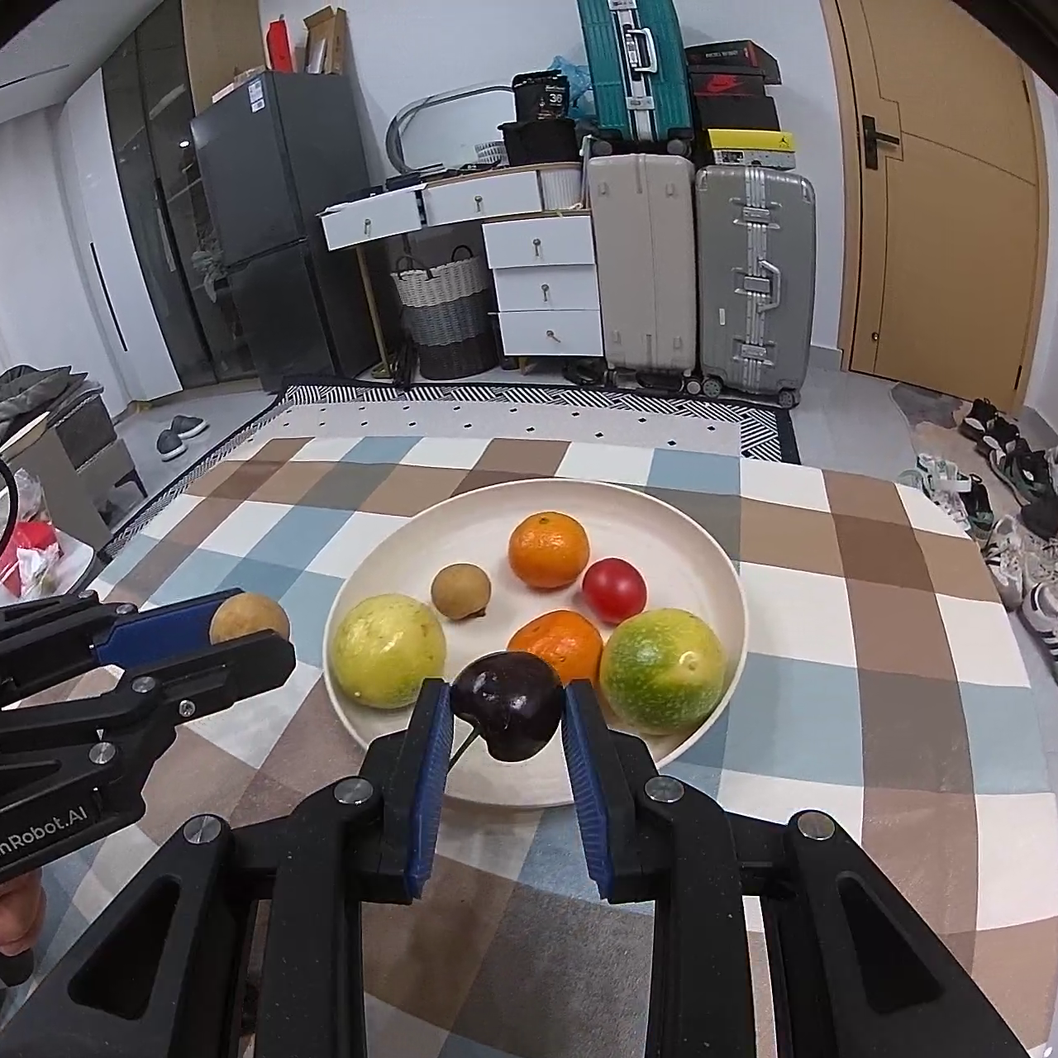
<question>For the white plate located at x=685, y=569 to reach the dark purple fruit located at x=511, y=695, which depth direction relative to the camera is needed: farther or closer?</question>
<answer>Closer</answer>
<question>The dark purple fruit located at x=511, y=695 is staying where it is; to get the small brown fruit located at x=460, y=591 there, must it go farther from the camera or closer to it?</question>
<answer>Closer</answer>
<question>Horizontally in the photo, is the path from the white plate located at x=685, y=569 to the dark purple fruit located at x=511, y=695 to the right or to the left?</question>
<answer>Left</answer>
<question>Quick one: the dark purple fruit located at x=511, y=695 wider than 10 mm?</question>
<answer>Yes</answer>
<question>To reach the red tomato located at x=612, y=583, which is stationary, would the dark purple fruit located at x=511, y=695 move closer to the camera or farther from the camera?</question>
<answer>Farther</answer>
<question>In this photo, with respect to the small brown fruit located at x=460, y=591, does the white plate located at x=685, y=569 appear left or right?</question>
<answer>Right</answer>
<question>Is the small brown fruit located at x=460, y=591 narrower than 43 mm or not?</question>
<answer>Yes</answer>
